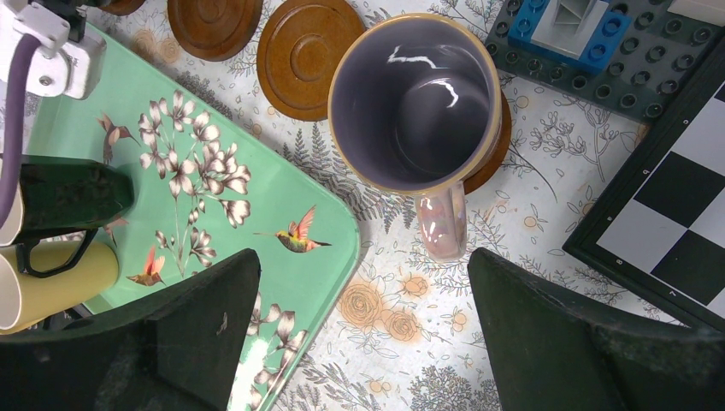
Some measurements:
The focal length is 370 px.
1. The gripper tips — how far from the coaster at column 212, row 25? In inches, please. A rough figure will do. Format: JSON
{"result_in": 13}
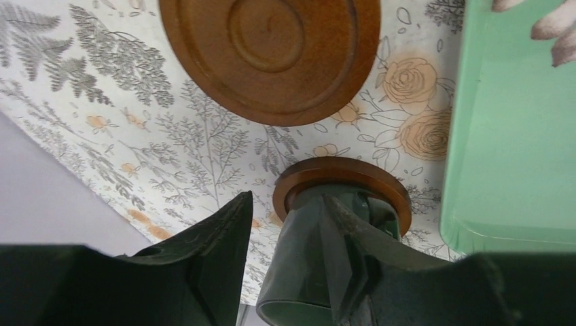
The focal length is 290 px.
2. The gripper tips — how far from the green tray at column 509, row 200? In inches, please. A rough figure will do. Format: JSON
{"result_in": 6}
